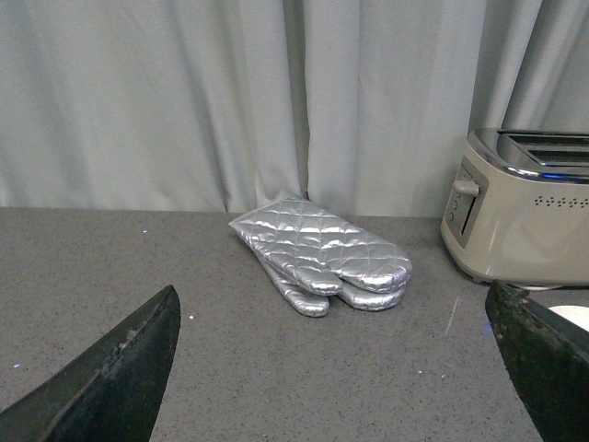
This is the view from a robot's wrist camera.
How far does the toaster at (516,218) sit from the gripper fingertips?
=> 44.7 cm
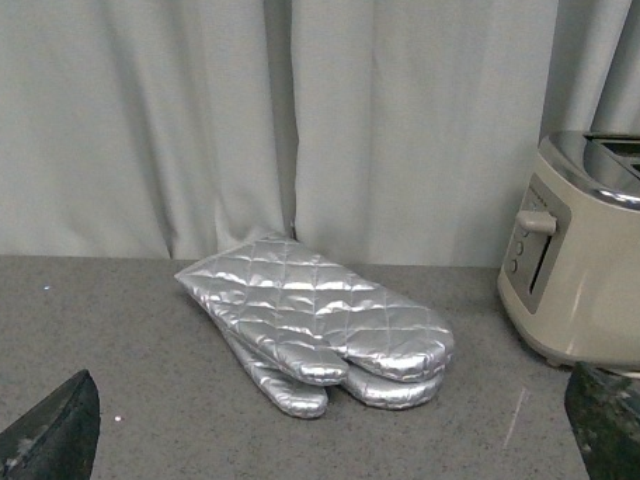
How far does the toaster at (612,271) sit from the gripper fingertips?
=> 44.8 cm
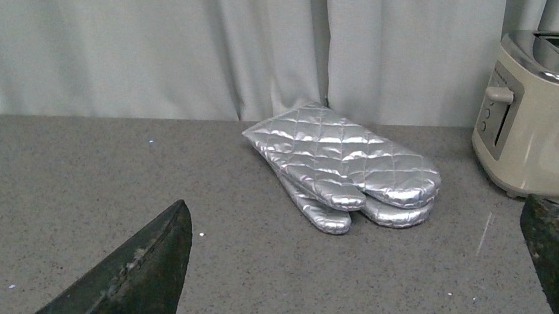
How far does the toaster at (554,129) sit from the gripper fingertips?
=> 44.9 cm
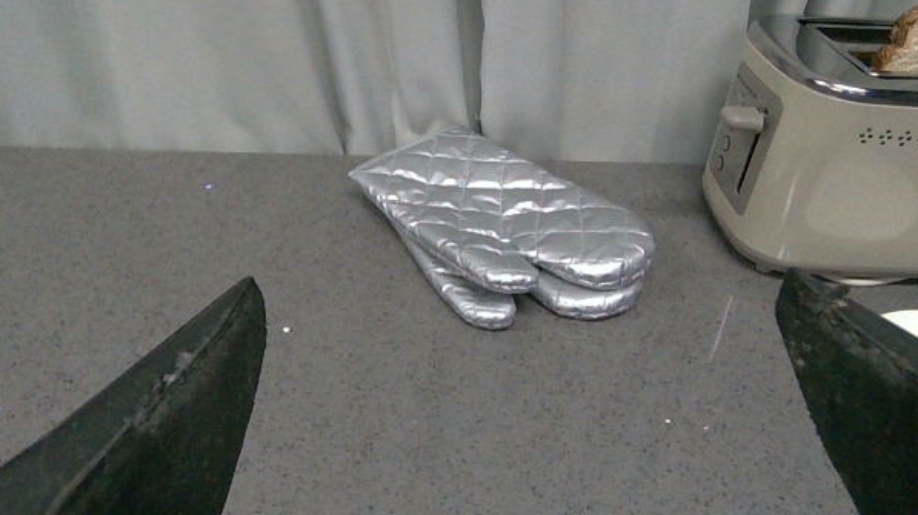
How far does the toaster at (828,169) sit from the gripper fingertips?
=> 44.9 cm
